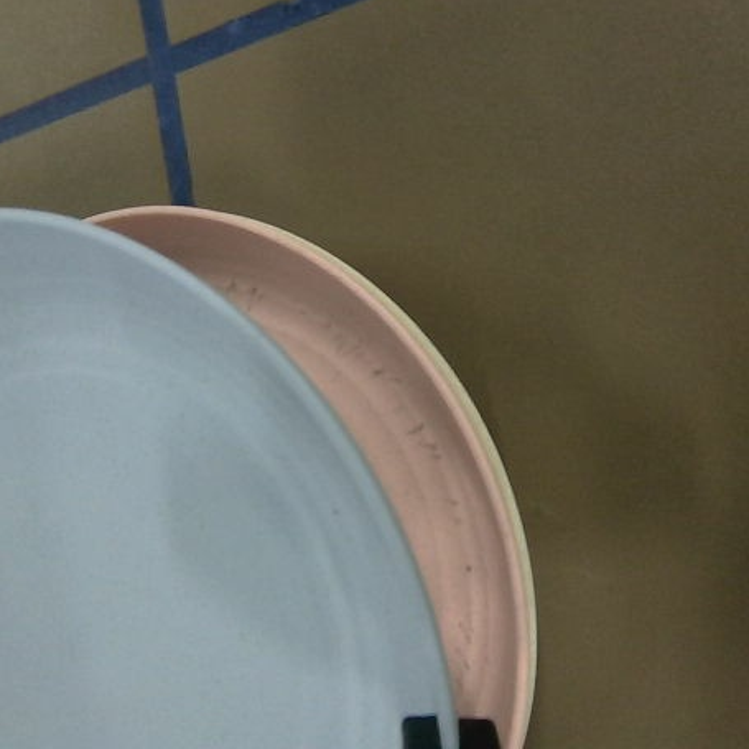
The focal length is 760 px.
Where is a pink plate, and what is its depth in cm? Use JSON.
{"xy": [414, 437], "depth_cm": 21.0}
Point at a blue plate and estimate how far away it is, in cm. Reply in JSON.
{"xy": [69, 519], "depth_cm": 20.6}
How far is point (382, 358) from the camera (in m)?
0.206
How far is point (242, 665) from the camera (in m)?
0.193
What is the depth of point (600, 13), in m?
0.203
